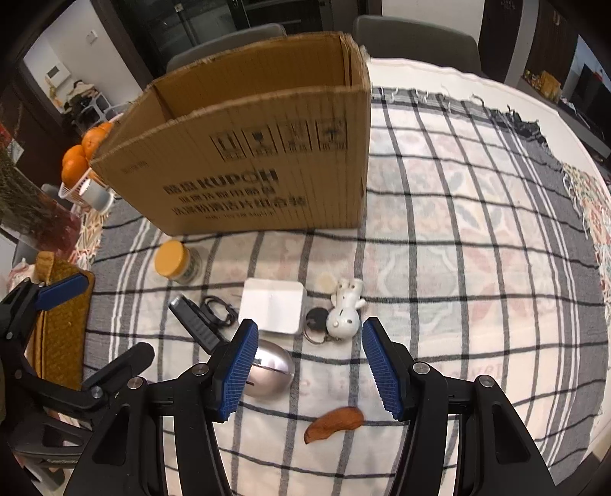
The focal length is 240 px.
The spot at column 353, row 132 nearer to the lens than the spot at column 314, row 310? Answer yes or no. Yes
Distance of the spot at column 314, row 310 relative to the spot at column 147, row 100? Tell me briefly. I get 0.302 meters.
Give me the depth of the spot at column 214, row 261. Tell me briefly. Close to 0.240 meters.
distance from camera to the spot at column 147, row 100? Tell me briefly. Close to 0.175 meters.
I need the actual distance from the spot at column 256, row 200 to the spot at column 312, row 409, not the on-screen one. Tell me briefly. 0.184 meters
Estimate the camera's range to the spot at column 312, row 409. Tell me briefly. Around 0.176 meters.
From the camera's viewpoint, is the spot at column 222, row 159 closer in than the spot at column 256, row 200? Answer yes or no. Yes
